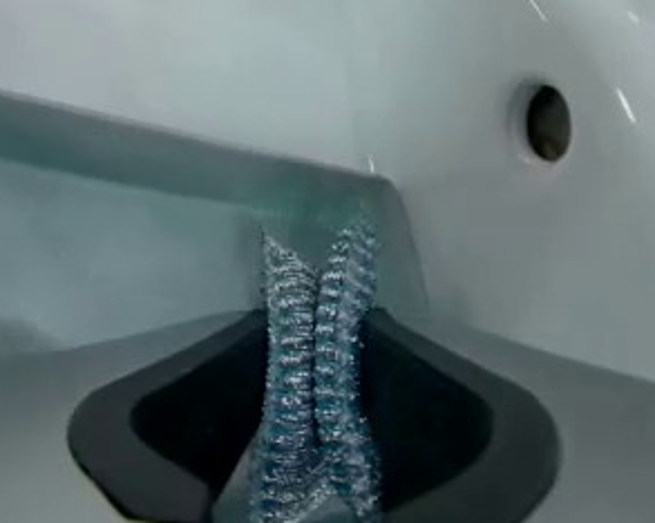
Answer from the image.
Operator: depth of the steel scrubber @ x=314, y=387
Robot: about 100 millimeters
Operator: The surface at x=296, y=327 closer than 180 millimeters to the lens? Return a boolean.
Robot: true
Operator: how far away is the surface at x=340, y=340 from the steel scrubber @ x=314, y=387
Robot: about 15 millimeters
